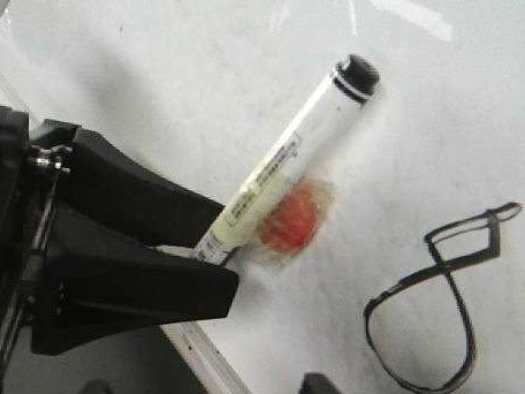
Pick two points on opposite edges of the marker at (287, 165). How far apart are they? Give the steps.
Physical size ≈ 1.6 cm
Opposite edges: (269, 150), (302, 177)
Apparent size = √((302 - 269)² + (177 - 150)²) = 43 px
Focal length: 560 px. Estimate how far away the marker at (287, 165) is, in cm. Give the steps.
Depth = focal length · physical size / apparent size = 560 · 1.6 / 43 = 20.8 cm
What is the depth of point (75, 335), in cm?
21.0
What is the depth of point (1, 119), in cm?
19.0
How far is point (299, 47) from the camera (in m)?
0.216
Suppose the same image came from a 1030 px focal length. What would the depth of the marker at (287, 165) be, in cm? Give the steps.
Depth = focal length · physical size / apparent size = 1030 · 1.6 / 43 = 38.3 cm
